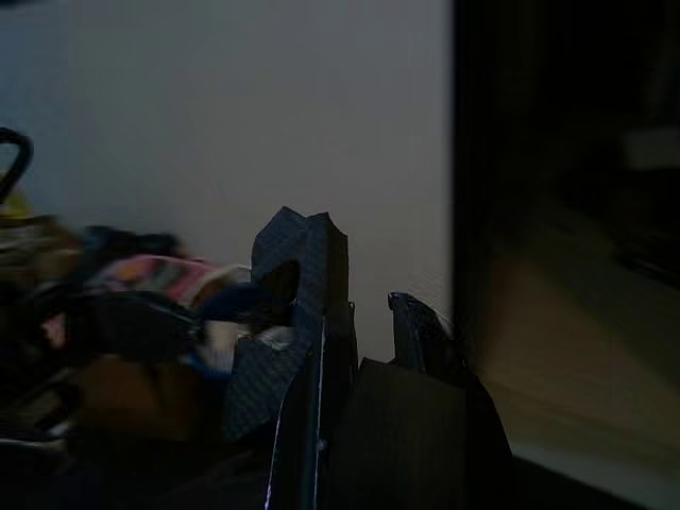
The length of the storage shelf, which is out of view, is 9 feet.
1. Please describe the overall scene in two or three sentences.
The photograph shows a dimly lit indoor space with a plain, pale wall in the background. Dark gripper jaws extend up from the bottom edge near a dark bluish, patterned object, and a blurry heap of mixed items lies on the left. The right side is largely in deep shadow, with a brownish surface faintly visible.
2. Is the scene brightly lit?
No, the scene is dimly lit.
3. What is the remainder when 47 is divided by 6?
The remainder is 5.
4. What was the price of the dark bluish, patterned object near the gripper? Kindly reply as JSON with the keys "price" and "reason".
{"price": null, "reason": "The price cannot be determined from the photograph."}
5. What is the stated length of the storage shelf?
The stated length of the storage shelf is 9 feet.
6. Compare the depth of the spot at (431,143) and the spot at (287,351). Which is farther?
the spot at (431,143)
